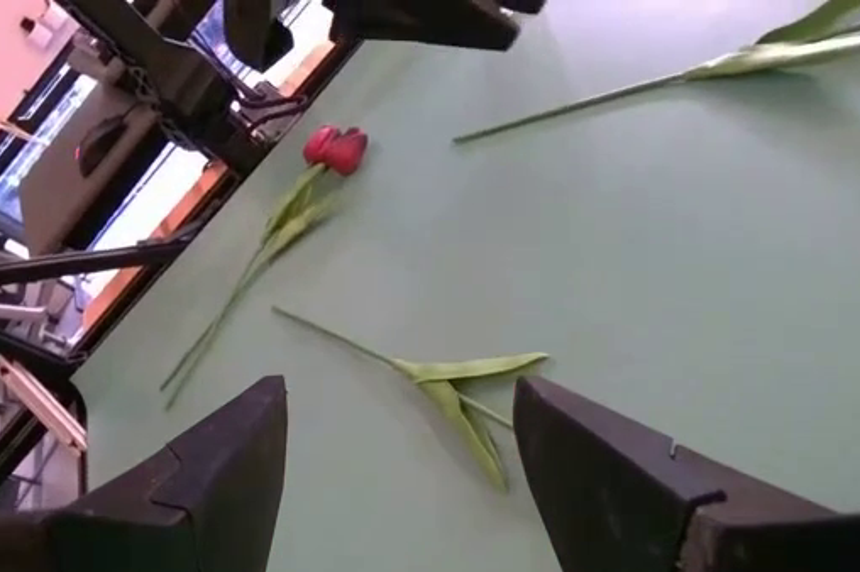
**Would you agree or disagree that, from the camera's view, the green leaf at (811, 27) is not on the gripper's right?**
disagree

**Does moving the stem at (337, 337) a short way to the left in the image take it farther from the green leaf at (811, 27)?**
yes

